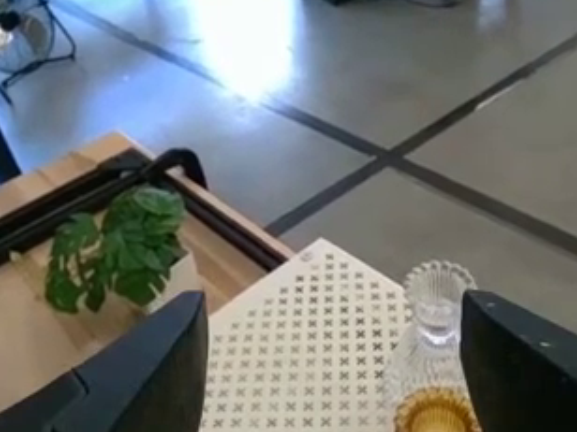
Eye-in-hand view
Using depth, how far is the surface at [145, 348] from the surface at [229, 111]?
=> about 272 cm
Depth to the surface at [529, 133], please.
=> about 228 cm
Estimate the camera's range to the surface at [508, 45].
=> about 285 cm
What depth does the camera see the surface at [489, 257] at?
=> about 182 cm
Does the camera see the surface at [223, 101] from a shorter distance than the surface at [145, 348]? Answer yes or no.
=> no
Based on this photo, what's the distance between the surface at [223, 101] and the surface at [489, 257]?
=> about 149 cm
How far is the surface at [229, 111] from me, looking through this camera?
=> about 274 cm
